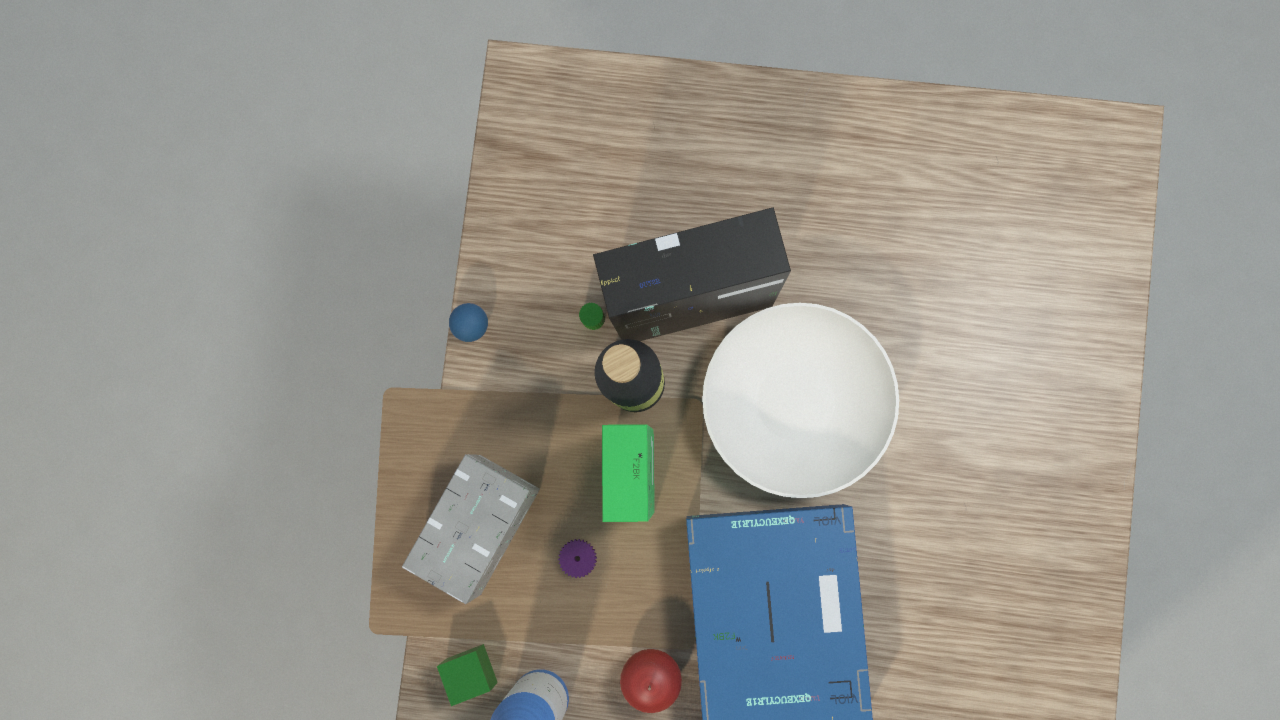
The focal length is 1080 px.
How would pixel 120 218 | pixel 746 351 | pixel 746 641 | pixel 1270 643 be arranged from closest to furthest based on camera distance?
1. pixel 746 641
2. pixel 746 351
3. pixel 1270 643
4. pixel 120 218

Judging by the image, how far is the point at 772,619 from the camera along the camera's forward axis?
3.337 ft

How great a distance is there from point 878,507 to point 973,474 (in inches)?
3.97

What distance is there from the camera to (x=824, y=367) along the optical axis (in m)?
1.095

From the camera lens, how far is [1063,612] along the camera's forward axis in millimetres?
1066

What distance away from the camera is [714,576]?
1.023 metres

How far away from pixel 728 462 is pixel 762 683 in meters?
0.209

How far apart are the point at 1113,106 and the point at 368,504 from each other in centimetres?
147.3

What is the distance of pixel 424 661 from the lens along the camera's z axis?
1091mm

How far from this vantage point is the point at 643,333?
1054mm

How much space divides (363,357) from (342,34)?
25.44 inches

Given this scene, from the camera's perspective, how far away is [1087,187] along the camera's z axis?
43.45 inches

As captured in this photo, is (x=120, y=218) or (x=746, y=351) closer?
(x=746, y=351)

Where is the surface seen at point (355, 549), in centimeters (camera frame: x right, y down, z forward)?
(-53.9, 35.9, 203.8)

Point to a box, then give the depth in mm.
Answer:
[627, 473], 931 mm

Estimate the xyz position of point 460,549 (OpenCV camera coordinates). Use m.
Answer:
(-0.170, 0.180, 1.022)

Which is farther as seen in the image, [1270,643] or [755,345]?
[1270,643]

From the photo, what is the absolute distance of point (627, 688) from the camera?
103.0cm

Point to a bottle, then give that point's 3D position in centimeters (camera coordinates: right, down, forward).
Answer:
(630, 375), at (-0.8, 1.3, 87.3)
